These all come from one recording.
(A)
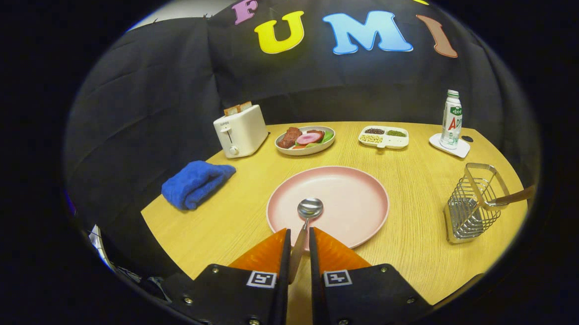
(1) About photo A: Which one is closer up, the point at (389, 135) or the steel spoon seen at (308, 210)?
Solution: the steel spoon seen at (308, 210)
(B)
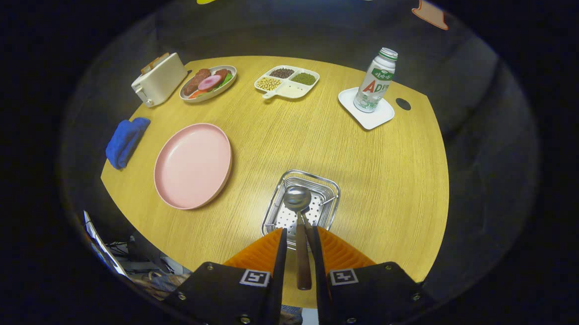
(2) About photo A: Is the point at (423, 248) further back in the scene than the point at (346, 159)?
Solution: no
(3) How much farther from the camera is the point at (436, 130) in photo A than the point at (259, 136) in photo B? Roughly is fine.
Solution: 87 millimeters
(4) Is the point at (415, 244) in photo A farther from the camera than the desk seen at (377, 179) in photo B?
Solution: no
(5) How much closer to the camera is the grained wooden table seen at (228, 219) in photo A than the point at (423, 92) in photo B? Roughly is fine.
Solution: 106 millimeters
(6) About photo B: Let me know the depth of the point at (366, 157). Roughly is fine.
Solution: 306 millimeters
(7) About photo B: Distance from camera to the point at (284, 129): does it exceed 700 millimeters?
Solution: no
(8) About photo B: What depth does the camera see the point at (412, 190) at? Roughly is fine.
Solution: 265 millimeters
